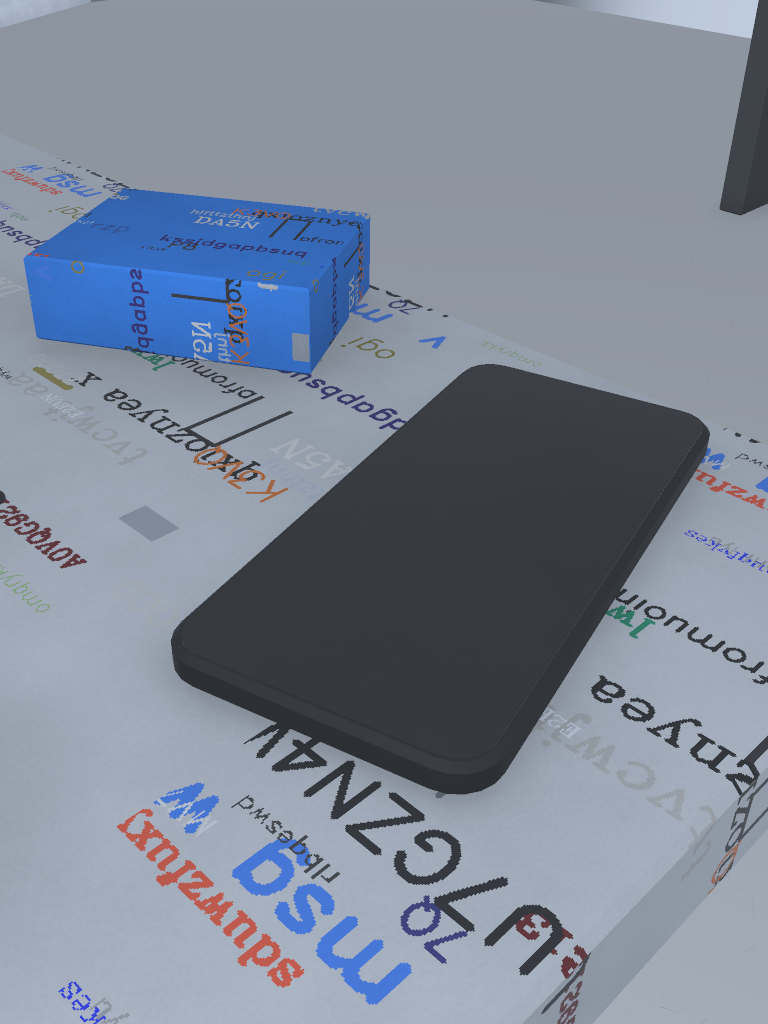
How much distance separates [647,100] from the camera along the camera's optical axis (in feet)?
12.088

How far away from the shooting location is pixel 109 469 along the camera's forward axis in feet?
0.930

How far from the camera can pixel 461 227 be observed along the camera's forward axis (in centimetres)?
264.3

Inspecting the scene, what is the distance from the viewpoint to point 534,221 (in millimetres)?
2687

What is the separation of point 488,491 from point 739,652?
0.068m

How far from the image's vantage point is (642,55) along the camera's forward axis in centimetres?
425.9

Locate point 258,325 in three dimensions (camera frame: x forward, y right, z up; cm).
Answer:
(32.3, -3.6, 5.4)

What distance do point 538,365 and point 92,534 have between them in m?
0.147

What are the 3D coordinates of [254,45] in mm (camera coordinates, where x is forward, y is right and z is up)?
(4282, -497, 1789)

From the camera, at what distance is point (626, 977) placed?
194 millimetres

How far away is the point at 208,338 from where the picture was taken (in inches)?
12.99

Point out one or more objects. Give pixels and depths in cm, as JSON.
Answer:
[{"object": "phone", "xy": [448, 576], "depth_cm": 23.5}]

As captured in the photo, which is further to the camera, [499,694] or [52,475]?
[52,475]

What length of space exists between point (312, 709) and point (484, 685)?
0.106ft

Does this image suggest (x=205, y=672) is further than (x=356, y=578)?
No

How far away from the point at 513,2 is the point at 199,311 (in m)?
5.390

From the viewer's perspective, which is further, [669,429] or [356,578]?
[669,429]

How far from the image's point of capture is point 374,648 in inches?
8.48
